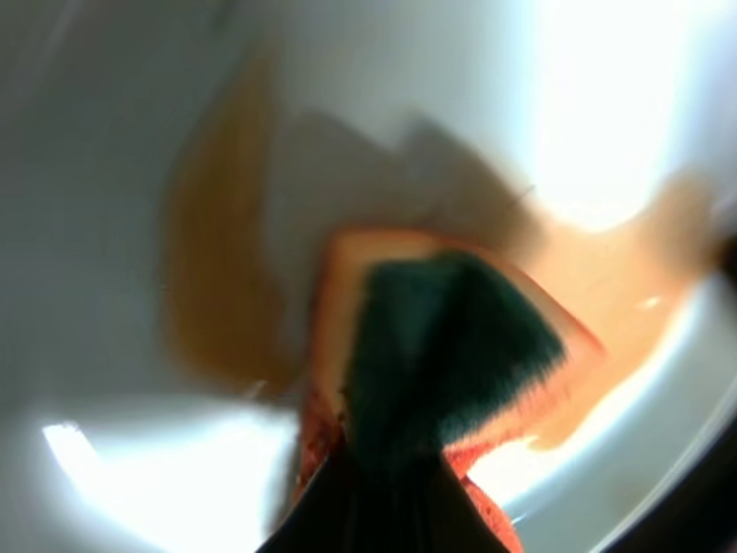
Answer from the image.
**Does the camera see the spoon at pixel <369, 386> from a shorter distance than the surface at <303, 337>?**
Not visible

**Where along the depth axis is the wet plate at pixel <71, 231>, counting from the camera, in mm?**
About 76 mm

